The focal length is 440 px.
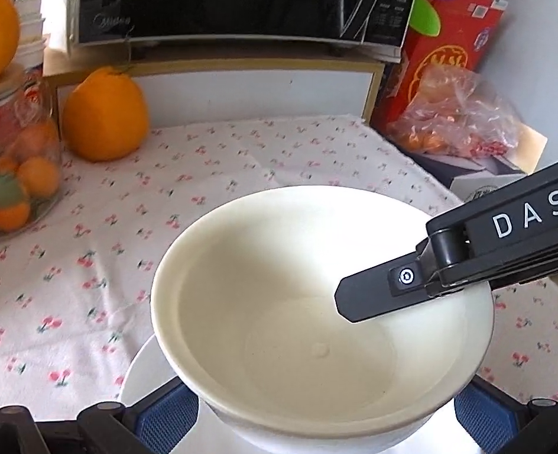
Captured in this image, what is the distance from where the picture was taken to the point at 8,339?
23.0 centimetres

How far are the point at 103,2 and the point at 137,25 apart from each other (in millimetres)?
42

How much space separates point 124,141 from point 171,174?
0.057 metres

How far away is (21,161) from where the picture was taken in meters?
0.298

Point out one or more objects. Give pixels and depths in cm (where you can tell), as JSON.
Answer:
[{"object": "cream bowl", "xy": [318, 324]}, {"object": "red box", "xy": [447, 47], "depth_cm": 71.2}]

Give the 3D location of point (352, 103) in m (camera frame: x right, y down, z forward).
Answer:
(0.103, -0.181, 0.616)

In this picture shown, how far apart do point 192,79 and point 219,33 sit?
7.5 centimetres

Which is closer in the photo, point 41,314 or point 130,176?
point 41,314

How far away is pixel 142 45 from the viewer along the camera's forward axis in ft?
1.561

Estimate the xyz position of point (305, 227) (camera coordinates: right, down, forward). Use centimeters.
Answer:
(0.9, 0.0, 15.6)

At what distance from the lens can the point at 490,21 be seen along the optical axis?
0.700 meters

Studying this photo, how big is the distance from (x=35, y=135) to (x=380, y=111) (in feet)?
2.085

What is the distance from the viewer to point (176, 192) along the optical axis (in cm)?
39.0

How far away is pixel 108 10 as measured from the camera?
0.347m

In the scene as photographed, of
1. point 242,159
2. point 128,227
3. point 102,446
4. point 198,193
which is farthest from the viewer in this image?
point 242,159

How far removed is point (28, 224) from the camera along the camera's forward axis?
12.41 inches

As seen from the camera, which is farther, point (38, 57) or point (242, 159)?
point (242, 159)

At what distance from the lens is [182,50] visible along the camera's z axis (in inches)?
19.01
